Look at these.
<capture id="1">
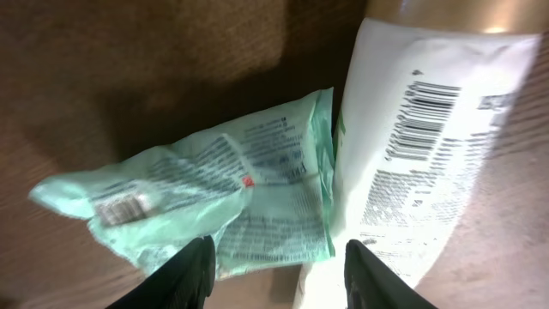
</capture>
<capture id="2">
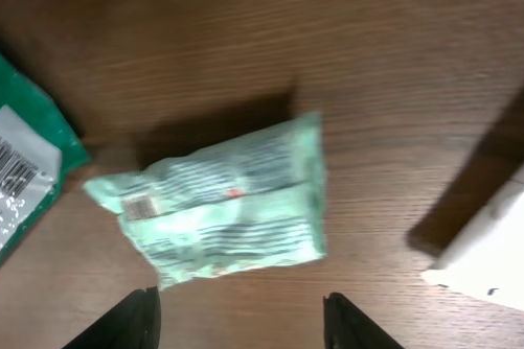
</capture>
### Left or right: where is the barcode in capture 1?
Right

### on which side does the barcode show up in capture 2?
Left

